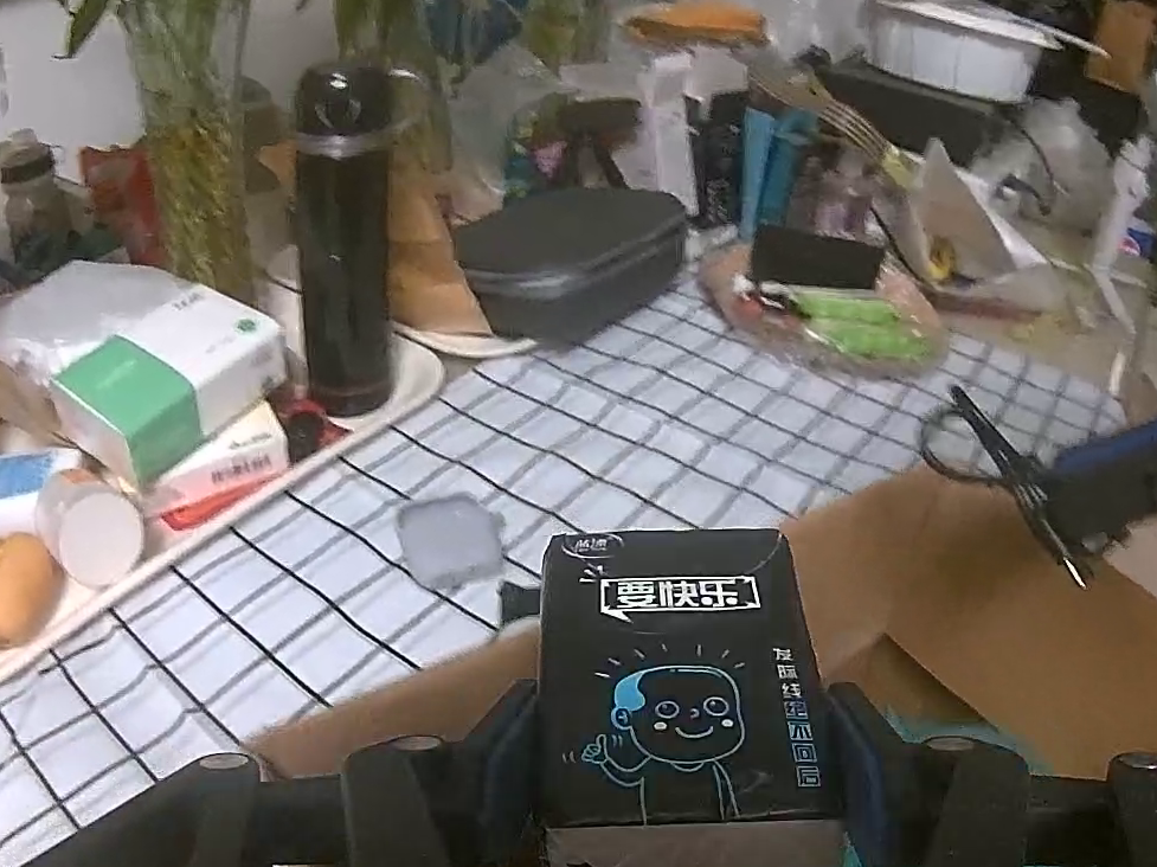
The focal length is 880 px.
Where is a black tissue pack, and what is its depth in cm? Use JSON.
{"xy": [691, 766], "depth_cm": 13.2}
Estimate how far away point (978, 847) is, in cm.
7.8
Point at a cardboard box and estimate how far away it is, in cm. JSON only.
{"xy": [933, 601], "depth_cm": 33.9}
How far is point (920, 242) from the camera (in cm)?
83.4
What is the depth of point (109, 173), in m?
0.755
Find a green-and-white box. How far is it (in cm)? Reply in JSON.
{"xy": [197, 360], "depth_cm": 46.5}
